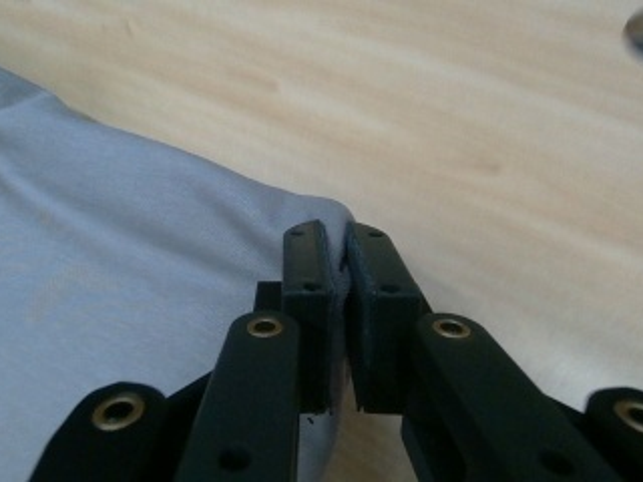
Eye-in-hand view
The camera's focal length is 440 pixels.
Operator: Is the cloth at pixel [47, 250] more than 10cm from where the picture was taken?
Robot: yes
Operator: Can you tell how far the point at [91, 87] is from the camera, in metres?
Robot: around 0.200m
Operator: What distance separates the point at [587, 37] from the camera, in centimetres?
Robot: around 19.9cm
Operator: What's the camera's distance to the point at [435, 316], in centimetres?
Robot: around 7.6cm
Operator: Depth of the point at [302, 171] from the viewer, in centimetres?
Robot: around 16.8cm
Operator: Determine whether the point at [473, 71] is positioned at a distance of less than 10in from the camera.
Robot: yes
